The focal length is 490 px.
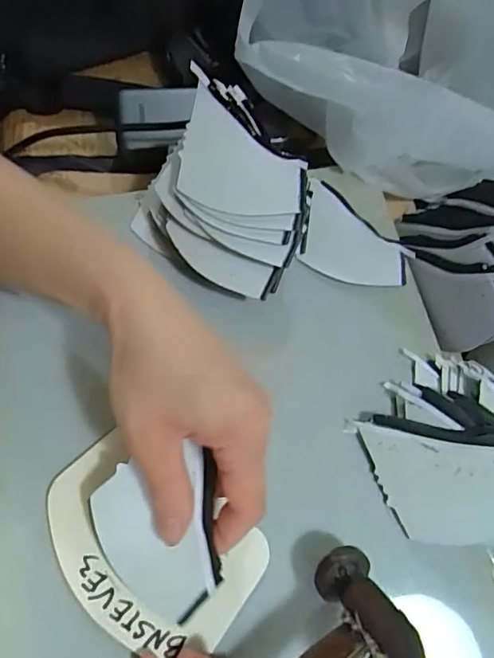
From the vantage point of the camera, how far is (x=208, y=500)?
25.1cm

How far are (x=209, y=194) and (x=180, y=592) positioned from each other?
216 mm

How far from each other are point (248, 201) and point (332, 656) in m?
0.234

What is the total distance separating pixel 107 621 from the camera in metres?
0.250

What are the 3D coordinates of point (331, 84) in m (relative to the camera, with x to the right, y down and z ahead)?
(0.052, -0.153, 0.306)

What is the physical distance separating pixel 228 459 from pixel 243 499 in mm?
22

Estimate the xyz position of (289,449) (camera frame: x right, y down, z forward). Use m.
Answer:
(0.025, 0.072, 0.291)

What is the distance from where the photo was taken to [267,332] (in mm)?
319

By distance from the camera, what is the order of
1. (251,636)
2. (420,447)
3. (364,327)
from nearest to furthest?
(251,636) < (420,447) < (364,327)

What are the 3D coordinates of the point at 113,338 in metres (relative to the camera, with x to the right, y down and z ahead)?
(-0.059, 0.004, 0.217)

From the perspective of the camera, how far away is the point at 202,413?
0.712ft

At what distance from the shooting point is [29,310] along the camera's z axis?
12.19 inches

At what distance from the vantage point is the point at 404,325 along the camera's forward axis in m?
0.326

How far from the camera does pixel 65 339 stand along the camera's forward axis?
1.008 ft

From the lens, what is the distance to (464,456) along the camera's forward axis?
27.2 cm

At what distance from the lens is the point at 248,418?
0.713 feet

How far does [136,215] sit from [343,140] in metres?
0.153

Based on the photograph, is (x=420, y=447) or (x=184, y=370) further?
(x=420, y=447)

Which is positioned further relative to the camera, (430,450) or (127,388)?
(430,450)

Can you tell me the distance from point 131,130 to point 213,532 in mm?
272

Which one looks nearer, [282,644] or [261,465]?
[261,465]

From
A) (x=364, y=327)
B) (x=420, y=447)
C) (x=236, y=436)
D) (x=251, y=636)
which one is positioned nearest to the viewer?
(x=236, y=436)

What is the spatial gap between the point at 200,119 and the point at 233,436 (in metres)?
0.194
